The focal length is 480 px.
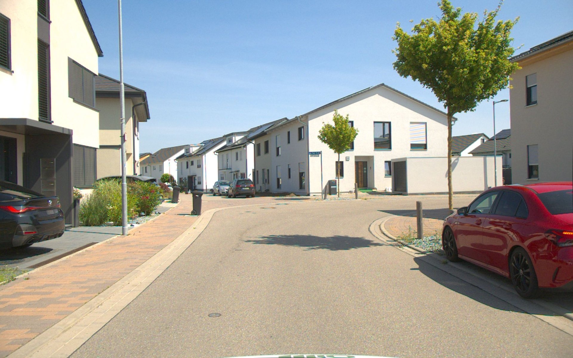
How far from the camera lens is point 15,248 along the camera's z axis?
27.7ft

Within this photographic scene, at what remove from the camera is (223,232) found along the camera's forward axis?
13909 mm

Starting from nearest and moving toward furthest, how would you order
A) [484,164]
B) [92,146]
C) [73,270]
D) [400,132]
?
1. [73,270]
2. [92,146]
3. [484,164]
4. [400,132]

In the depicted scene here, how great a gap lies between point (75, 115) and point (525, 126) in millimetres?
17701

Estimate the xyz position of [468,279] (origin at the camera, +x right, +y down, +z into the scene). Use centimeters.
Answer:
(278, 155, 756)

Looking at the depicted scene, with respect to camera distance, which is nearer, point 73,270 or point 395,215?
point 73,270

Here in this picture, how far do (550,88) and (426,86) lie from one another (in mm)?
9875

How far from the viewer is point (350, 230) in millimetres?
14643

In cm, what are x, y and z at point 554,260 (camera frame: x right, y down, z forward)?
(314, 96, 573)

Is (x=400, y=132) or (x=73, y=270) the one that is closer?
(x=73, y=270)

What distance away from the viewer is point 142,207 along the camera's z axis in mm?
18366

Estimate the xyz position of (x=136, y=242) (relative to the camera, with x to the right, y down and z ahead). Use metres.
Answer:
(-3.63, 1.50, 11.33)

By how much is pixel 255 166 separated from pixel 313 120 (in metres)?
18.9

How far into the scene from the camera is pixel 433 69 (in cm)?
1088

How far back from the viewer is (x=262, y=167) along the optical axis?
52399 millimetres

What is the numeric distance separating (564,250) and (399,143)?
115ft

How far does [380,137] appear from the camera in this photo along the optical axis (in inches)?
1563

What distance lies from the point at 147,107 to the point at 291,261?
25.2 meters

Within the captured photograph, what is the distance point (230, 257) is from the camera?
9454 mm

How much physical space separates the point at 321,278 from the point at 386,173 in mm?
36271

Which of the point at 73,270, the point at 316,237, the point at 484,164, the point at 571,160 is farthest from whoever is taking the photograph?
the point at 484,164

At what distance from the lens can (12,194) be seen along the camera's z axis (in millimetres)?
8486

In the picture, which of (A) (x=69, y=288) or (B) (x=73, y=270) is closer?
(A) (x=69, y=288)
